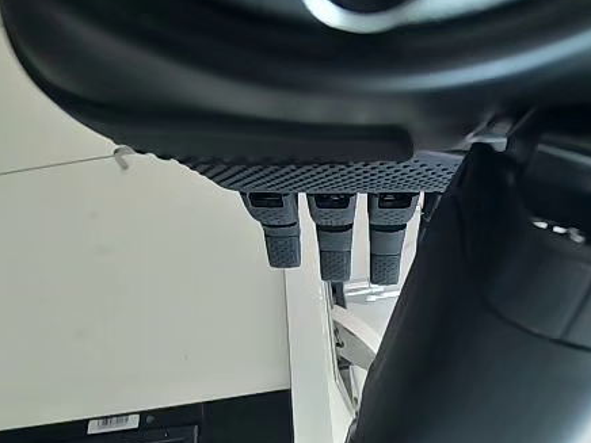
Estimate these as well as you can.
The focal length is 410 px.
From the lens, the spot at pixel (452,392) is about 60 millimetres away.
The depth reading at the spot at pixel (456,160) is 91 millimetres.
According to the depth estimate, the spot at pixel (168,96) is 62 millimetres from the camera.
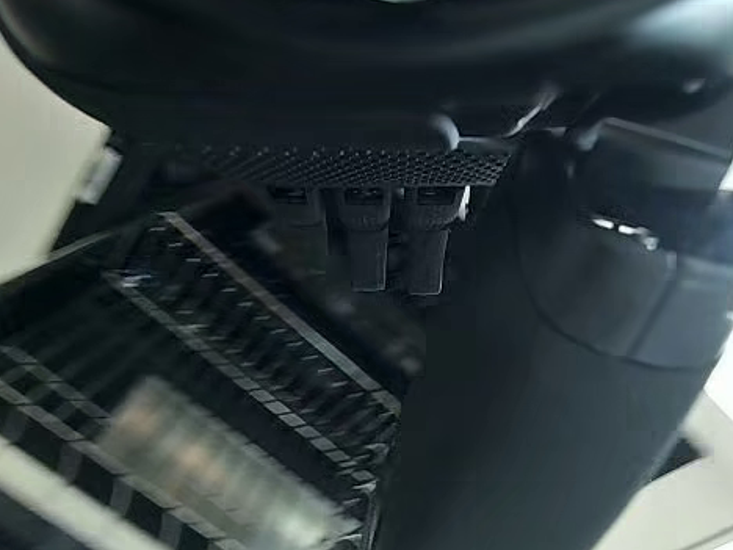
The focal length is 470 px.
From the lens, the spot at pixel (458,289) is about 65 millimetres away.
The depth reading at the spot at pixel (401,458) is 80 millimetres.
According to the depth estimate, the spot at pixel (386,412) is 509 millimetres from the camera.
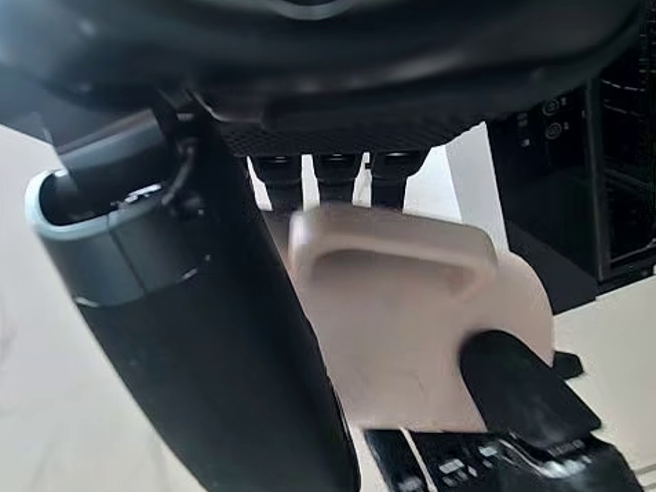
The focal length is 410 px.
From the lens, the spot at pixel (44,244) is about 58 millimetres away.
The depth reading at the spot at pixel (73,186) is 58 millimetres.
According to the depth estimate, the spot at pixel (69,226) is 56 millimetres from the camera.
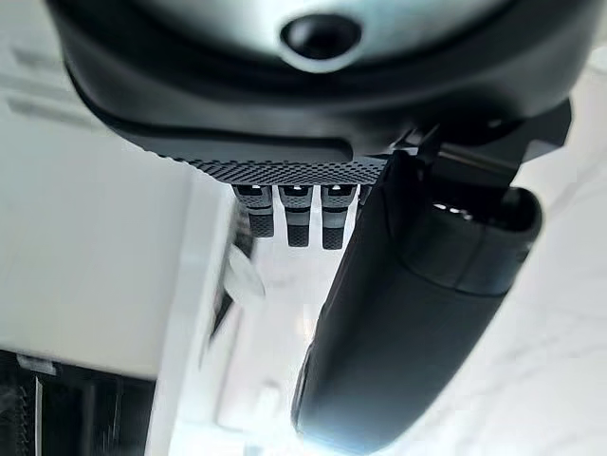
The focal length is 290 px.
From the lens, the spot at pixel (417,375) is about 69 millimetres away.
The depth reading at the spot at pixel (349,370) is 73 millimetres.
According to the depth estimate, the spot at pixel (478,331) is 64 millimetres from the camera.
